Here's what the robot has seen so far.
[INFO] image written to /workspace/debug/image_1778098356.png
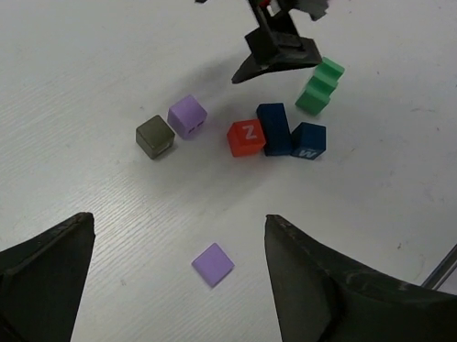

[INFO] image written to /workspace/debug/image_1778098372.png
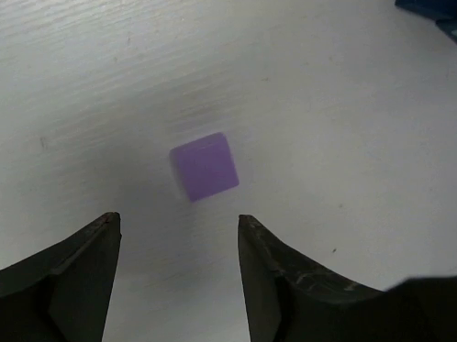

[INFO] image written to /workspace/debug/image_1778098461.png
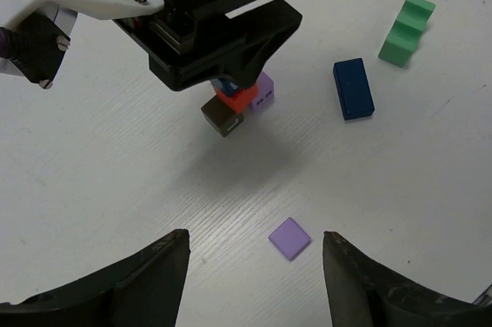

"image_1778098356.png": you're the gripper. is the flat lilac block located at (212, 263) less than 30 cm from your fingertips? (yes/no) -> Yes.
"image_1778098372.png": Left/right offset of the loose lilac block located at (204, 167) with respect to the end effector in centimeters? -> For the loose lilac block located at (204, 167): 1.3 cm to the right.
